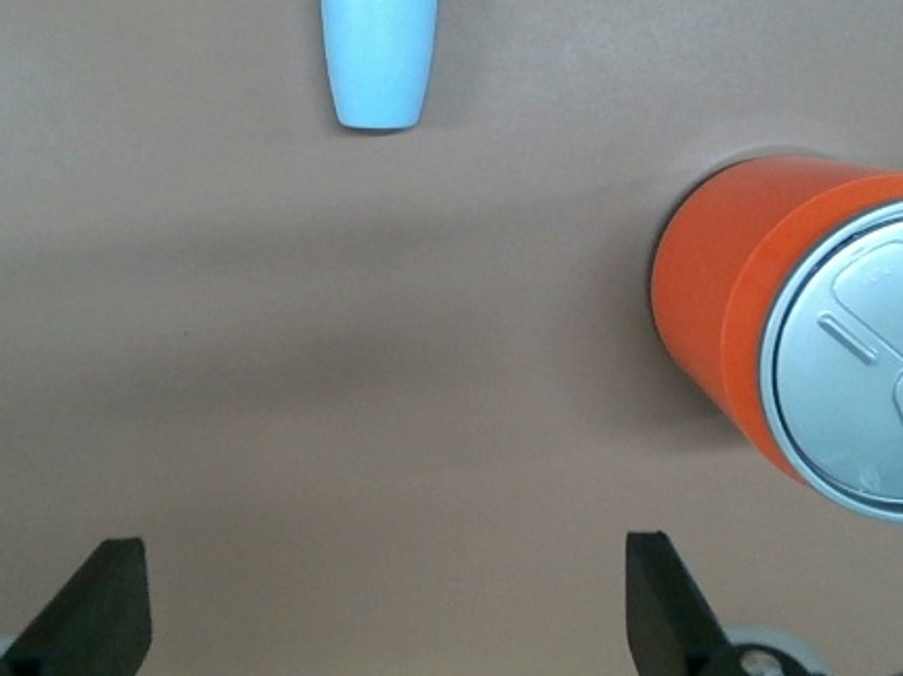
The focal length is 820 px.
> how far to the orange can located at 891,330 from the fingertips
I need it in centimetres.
32.5 cm.
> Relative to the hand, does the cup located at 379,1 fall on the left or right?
Left.
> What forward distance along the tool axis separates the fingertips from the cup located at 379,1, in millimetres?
363 mm.
